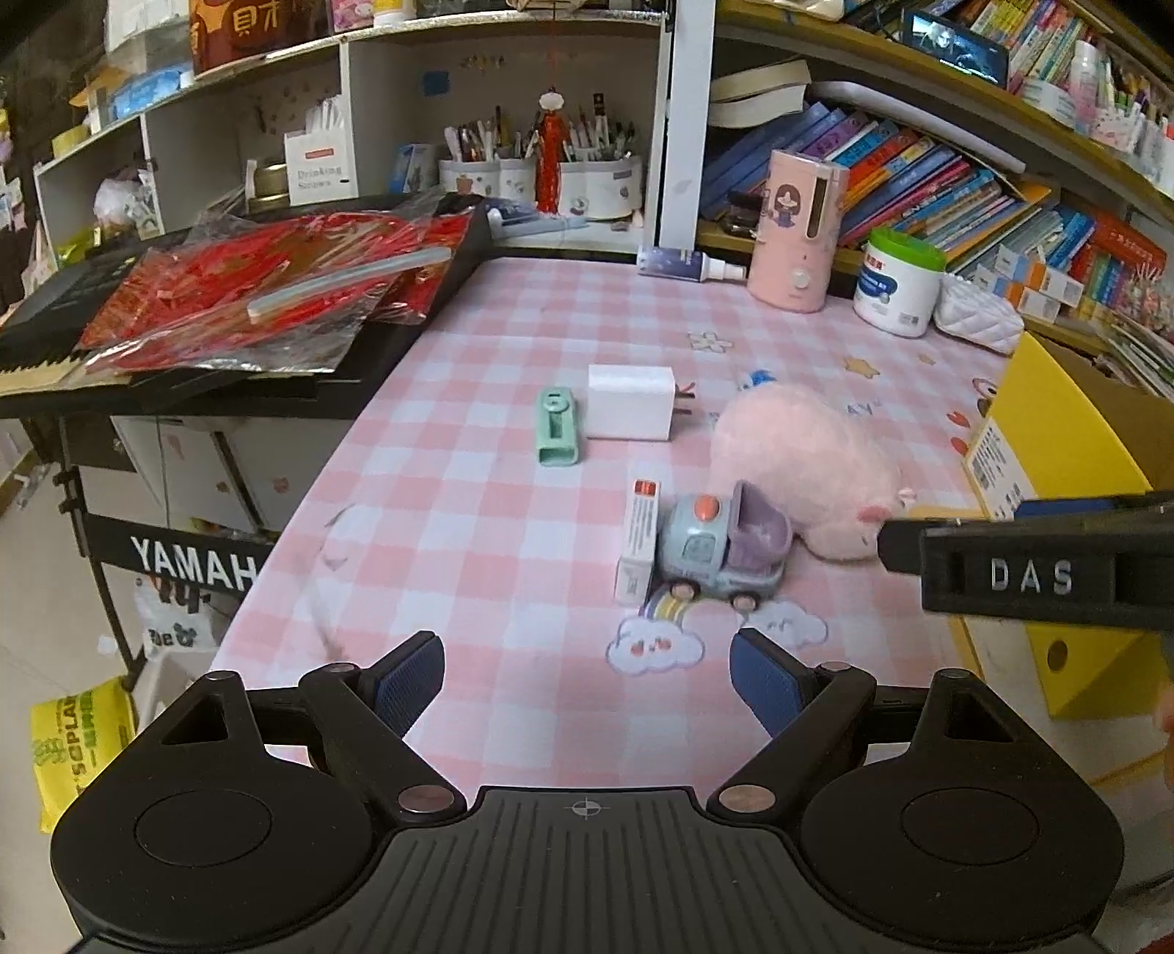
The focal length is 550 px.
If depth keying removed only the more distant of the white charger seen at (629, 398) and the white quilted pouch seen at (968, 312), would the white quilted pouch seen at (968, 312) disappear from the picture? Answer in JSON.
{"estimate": "yes"}
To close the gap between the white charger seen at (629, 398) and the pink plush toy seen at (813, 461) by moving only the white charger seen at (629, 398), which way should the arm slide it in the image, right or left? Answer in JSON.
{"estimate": "right"}
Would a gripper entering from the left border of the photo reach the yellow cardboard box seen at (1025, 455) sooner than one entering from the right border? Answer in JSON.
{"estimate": "no"}
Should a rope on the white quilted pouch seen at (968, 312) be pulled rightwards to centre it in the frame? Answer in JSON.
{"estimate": "no"}
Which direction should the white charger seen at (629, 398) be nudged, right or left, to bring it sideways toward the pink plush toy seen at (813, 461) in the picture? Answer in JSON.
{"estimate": "right"}
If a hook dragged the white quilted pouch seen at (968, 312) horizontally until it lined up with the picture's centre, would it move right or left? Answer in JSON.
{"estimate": "left"}
